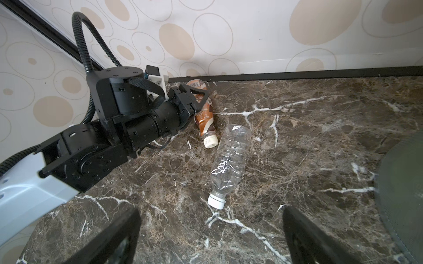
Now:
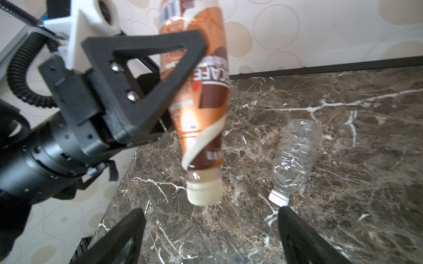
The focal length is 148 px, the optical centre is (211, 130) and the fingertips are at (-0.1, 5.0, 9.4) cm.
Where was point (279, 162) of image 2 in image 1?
[216, 165]
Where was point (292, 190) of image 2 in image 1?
[228, 191]
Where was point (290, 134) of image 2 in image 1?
[226, 139]
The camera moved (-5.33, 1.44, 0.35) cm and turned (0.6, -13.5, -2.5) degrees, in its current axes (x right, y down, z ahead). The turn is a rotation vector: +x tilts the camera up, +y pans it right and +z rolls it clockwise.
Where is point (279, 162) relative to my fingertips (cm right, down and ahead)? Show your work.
Match in image 1: (216, 165)
Lens distortion: small
With the camera's turn undone = (216, 165) rotated by (-0.6, 13.5, 2.5) degrees = (250, 169)
Parallax in x = 250 - 279 = -29 px
Pixels from centre = 250 - 211 = 39 px
Depth = (focal length * move right - pixels from centre * move ahead) / parallax = (148 * (-5.33) - 39 * 0.35) / (-29) = (-788.84 - 13.65) / (-29) = -802.49 / (-29) = 27.7 cm
Right of the camera ~ 12.8 cm
Down from the camera ~ 5.5 cm
Offset = (right, down, depth) - fingertips = (12.8, 5.5, 27.7) - (-0.1, 5.0, 9.4) = (12.9, 0.5, 18.3) cm
Between the fingers? no
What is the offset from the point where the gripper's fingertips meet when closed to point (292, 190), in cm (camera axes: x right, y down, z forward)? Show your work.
Match in image 1: (228, 191)
Lens distortion: small
With the camera's turn undone = (228, 191) rotated by (-0.6, 13.5, 2.5) degrees = (262, 198)
Parallax in x = 262 - 292 = -30 px
Pixels from centre = 262 - 211 = 51 px
Depth = (focal length * move right - pixels from centre * move ahead) / parallax = (148 * (-5.33) - 51 * 0.35) / (-30) = (-788.84 - 17.85) / (-30) = -806.69 / (-30) = 26.9 cm
Right of the camera ~ 14.7 cm
Down from the camera ~ 10.2 cm
Offset = (right, down, depth) - fingertips = (14.7, 10.2, 26.9) - (-0.1, 5.0, 9.4) = (14.8, 5.2, 17.5) cm
Between the fingers? no
